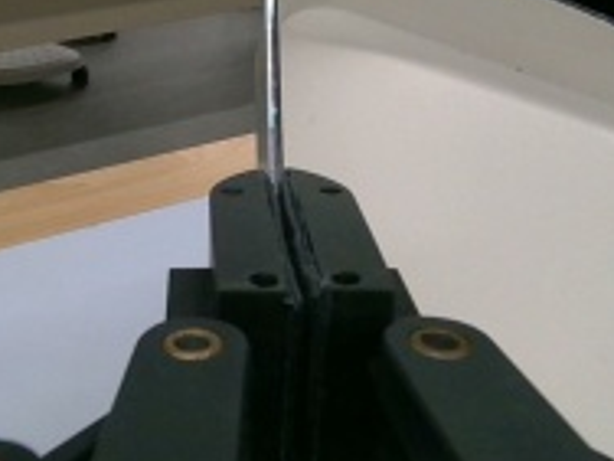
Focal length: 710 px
the point at (99, 322) depth estimate:
37 cm
depth diff the point at (70, 1) - the point at (612, 397):
116 cm
greater camera distance (the point at (70, 47), the point at (484, 132)):
The point at (70, 47)
the point at (295, 40) distance to camera:
20 cm
straight-line distance the point at (612, 397) to the point at (484, 132):
8 cm
